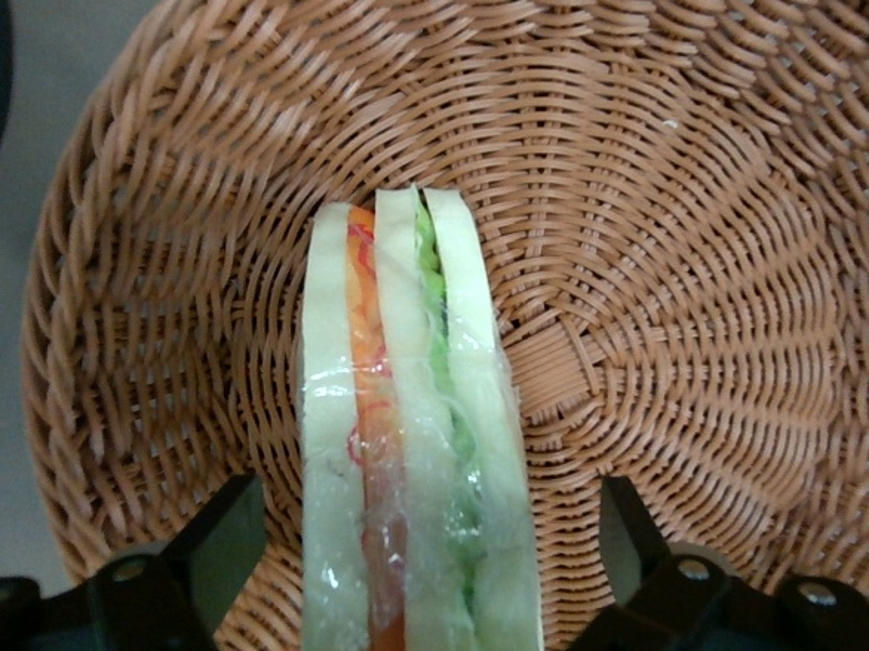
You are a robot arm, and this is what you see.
Is the target, the basket near x=711, y=236, left or right of where the fingers are?
Answer: right
Measured only along the gripper's pointing direction, how far away from the fingertips is the basket near x=711, y=236? Report lengths in cm. No need to be exact. Leave out the unit.
Answer: 4
Measure the gap from the fingertips to the sandwich near x=408, y=429. Report lengths in cm. No need to be exact. Leave out the unit.
Answer: 4
